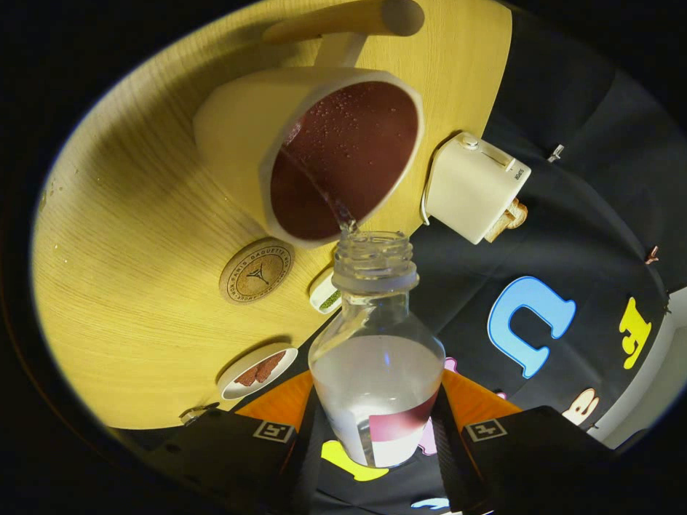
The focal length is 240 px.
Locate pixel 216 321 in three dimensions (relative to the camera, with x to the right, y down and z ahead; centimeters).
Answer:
(-14.7, 7.8, 23.4)

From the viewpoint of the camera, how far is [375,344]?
8.3 centimetres

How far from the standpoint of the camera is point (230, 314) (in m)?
0.249

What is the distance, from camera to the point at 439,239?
2.224 feet

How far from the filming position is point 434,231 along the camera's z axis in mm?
689

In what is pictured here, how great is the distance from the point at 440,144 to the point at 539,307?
626 millimetres

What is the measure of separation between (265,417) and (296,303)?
0.299 meters

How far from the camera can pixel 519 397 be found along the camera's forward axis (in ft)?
1.501

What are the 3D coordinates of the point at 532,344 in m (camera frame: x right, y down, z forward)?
(0.562, 0.303, 0.508)

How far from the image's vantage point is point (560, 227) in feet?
1.948

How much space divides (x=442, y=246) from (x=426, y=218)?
15.3cm

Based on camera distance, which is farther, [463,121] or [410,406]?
[463,121]

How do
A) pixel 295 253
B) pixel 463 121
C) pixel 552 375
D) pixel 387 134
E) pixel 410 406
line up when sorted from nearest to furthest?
pixel 410 406 < pixel 387 134 < pixel 295 253 < pixel 463 121 < pixel 552 375

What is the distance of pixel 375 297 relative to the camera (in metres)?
0.082

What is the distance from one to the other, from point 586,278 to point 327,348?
0.959m

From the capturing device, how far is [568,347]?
0.461 meters

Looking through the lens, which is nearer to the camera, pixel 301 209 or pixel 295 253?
pixel 301 209

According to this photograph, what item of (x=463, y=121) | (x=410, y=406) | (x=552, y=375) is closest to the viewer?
(x=410, y=406)

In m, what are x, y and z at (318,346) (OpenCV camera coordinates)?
(-0.012, 0.043, 0.096)

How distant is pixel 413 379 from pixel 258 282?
0.210 m

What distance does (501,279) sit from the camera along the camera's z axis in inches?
23.56

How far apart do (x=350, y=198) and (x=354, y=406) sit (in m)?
0.111
